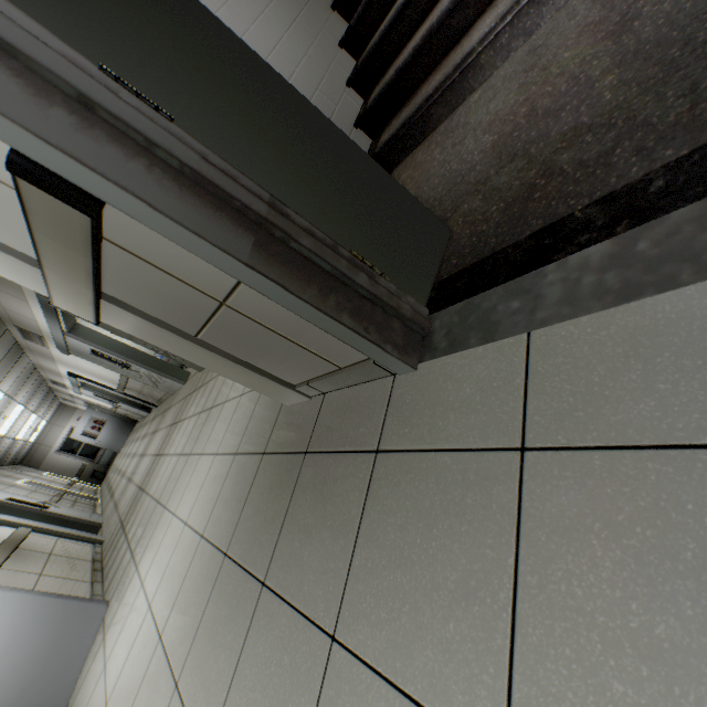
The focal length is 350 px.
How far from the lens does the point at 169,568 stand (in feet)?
7.66

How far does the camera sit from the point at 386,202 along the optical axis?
125 centimetres

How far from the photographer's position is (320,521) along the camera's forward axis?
122 centimetres

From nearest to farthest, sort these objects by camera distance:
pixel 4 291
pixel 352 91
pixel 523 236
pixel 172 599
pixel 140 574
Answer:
pixel 523 236 → pixel 172 599 → pixel 352 91 → pixel 140 574 → pixel 4 291

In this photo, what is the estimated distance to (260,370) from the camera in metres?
1.65

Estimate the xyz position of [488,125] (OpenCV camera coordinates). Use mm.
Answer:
(613, -1033, 1601)

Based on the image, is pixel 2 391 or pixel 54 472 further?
pixel 54 472

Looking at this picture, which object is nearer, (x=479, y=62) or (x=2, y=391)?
(x=479, y=62)

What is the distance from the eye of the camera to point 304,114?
1103mm

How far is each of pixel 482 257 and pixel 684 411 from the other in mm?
746

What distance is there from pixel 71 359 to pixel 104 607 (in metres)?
6.99

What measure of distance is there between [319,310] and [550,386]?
611mm

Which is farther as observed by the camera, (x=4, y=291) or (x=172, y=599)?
(x=4, y=291)

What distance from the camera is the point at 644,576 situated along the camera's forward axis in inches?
20.3

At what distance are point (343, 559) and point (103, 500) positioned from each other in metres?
12.6

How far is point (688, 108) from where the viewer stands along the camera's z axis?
81 centimetres

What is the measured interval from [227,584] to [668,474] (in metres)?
1.68

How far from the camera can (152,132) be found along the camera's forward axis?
2.70 ft

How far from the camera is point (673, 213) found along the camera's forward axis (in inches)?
28.8

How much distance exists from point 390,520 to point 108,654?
117 inches

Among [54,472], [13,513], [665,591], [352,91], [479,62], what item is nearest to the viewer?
[665,591]

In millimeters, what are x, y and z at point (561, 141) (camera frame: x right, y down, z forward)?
(665, -676, 1129)

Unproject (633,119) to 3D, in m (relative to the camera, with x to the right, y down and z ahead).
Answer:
(0.74, -0.62, 0.93)
